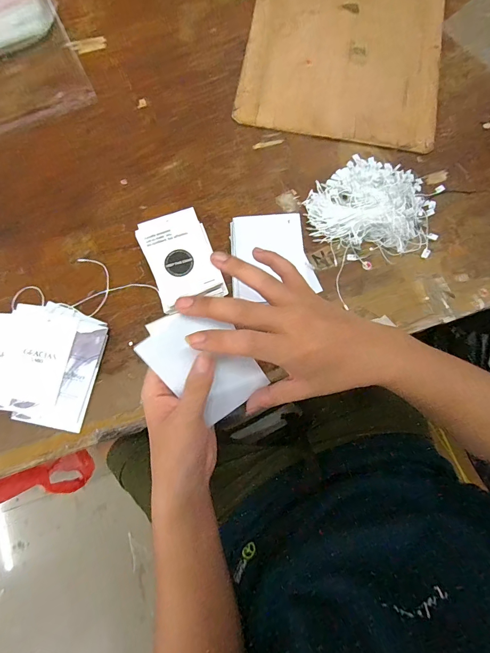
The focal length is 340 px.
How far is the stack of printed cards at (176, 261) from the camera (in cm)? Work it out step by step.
Edge pixels: (139, 223), (173, 311)
True size ≈ 10.1 cm
Size in the image = √((173 − 139)² + (311 − 223)²) = 94 px
Depth = focal length × true size / size in the image = 340 × 10.1 / 94 = 36.5 cm
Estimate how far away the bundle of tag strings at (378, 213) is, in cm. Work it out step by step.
Edge pixels: (303, 206), (435, 206)
True size ≈ 14.8 cm
Size in the image = 435 − 303 = 132 px
Depth = focal length × true size / size in the image = 340 × 14.8 / 132 = 38.1 cm
